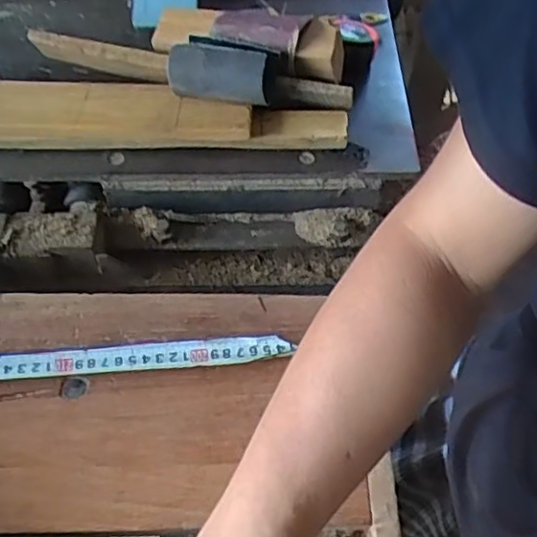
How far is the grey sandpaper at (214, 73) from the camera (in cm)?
66.1
